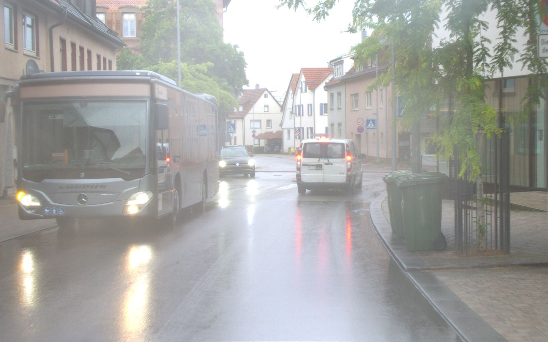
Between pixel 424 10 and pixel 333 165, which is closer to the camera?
pixel 424 10

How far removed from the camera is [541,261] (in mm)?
12577

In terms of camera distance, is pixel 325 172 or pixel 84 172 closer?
pixel 84 172

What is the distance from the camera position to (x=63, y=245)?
1722 centimetres

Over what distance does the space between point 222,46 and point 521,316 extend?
176 ft

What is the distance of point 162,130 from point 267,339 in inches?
385

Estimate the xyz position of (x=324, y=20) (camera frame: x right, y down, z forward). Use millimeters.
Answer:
(751, -2110, 14153)

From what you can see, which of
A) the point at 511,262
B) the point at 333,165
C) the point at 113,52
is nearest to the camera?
the point at 511,262

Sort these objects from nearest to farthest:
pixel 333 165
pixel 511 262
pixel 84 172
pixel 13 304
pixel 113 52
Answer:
pixel 13 304, pixel 511 262, pixel 84 172, pixel 333 165, pixel 113 52

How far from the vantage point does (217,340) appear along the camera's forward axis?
791 centimetres

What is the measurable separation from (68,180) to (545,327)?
35.0 ft

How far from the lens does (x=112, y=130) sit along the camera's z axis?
1728 centimetres

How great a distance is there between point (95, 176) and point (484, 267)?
24.5 feet

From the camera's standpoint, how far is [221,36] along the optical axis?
205 feet

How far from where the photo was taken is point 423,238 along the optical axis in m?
13.8

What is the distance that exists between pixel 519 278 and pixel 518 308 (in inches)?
120

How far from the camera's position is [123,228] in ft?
56.4

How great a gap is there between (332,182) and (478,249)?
17477mm

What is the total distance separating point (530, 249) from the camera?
43.2 feet

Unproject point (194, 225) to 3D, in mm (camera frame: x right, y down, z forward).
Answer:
(-1549, 1143, 19582)

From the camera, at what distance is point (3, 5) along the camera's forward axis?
26.9 metres

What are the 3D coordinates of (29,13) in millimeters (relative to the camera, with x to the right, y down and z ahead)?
(-7426, -4683, 29918)

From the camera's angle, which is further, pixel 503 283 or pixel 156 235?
pixel 156 235
